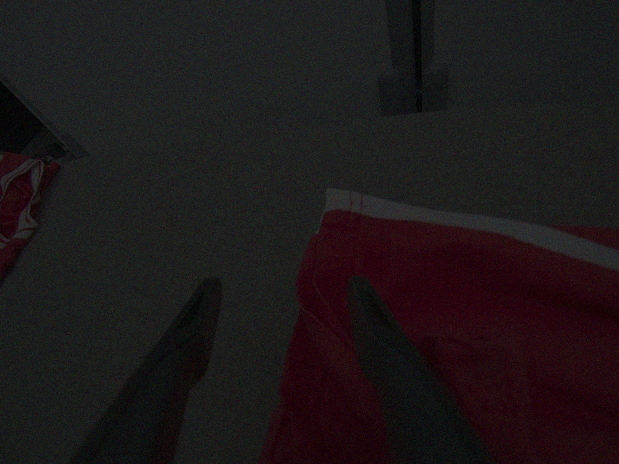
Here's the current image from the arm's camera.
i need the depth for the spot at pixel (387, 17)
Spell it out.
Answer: twenty-one inches
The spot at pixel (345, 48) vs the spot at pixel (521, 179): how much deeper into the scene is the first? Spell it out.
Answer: fourteen inches
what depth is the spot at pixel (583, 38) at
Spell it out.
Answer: nineteen inches
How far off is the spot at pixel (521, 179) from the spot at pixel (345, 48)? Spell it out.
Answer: eighteen inches
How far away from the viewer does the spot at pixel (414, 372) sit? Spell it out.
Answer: three inches
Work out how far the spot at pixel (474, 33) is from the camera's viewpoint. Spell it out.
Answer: twenty inches
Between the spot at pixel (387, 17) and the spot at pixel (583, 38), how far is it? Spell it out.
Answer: eleven inches
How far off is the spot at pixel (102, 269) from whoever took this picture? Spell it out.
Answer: ten inches
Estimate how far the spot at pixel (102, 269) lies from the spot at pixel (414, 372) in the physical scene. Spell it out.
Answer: eleven inches
